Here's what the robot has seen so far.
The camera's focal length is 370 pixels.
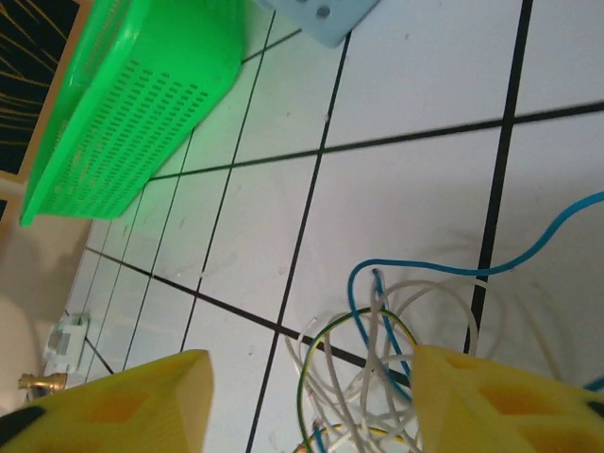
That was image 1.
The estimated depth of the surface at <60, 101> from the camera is 53.0 cm.
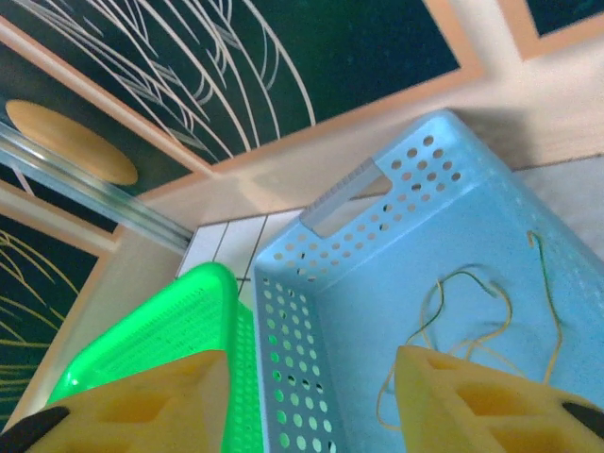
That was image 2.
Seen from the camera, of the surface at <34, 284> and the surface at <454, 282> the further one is the surface at <34, 284>.
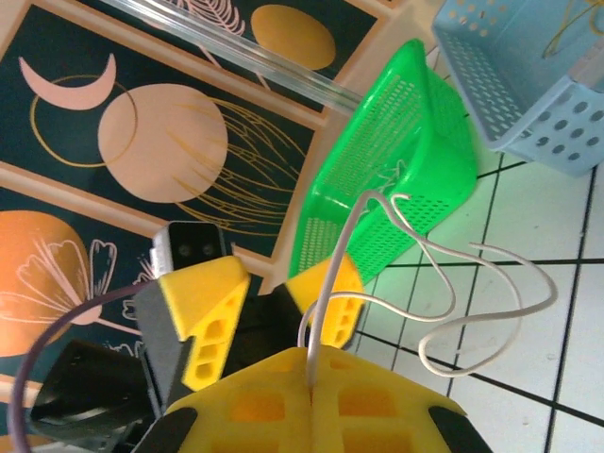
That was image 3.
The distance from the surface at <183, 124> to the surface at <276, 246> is 32.2 cm.
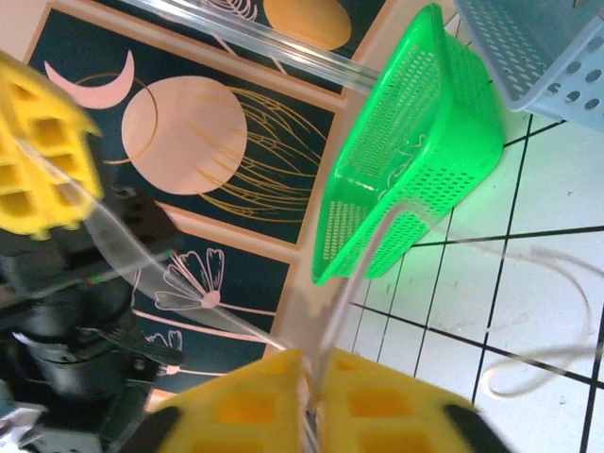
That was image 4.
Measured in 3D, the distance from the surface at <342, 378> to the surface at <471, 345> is 31.4 cm.
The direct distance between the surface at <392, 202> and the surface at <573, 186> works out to 15.7 cm.
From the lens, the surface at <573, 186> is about 28.3 cm away.
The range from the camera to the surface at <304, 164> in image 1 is 21.9 cm.
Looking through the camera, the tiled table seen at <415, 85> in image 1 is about 17.2 cm away.
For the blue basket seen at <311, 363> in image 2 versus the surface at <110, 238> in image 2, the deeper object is the surface at <110, 238> in image 2.
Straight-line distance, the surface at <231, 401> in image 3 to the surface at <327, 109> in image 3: 85.9 cm.
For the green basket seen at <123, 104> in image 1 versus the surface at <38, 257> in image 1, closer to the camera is the green basket seen at <123, 104> in image 1.
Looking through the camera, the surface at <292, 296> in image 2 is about 35.2 cm away.
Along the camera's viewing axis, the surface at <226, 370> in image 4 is 74.5 cm out.
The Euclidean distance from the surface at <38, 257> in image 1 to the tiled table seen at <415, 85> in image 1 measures 65.8 cm.
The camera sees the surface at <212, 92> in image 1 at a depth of 31.8 cm.
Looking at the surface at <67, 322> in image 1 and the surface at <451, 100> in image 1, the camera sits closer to the surface at <451, 100> in image 1.
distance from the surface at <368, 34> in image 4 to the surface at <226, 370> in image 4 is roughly 71.6 cm
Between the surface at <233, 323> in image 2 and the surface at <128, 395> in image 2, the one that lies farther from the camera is the surface at <233, 323> in image 2.
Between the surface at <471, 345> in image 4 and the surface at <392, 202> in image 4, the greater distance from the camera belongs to the surface at <392, 202> in image 4.
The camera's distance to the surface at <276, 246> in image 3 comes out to 80.2 cm.
